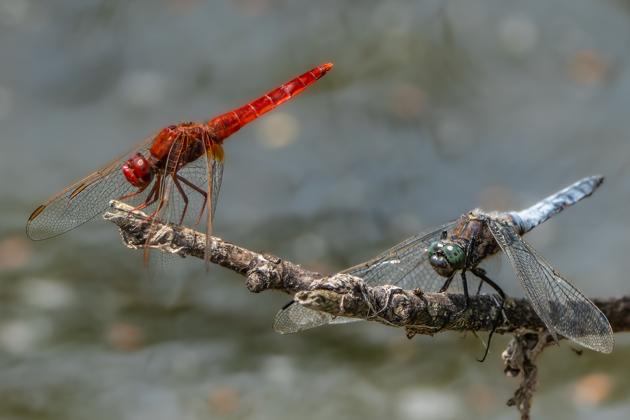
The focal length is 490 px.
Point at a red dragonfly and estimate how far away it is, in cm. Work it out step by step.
Location: (162, 174)
Edge pixels: (29, 237), (331, 65)
Size in the image = √((331 - 29)² + (237 - 65)²) = 348 px
Actual size ≈ 4.2 cm
Depth = focal length × actual size / size in the image = 490 × 4.2 / 348 = 5.9 cm
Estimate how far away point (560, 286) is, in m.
0.061
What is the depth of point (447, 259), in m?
0.059
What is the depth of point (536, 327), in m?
0.063
